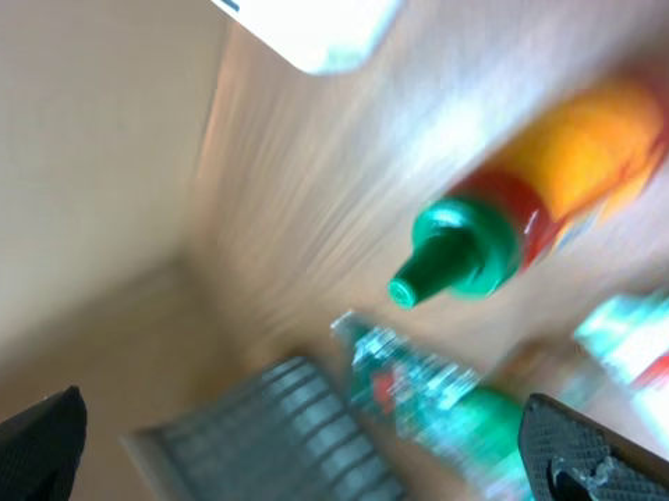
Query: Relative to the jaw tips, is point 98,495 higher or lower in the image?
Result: lower
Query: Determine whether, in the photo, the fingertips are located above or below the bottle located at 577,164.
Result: below
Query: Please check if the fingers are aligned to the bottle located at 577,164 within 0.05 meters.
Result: no
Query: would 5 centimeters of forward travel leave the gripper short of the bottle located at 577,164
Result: yes
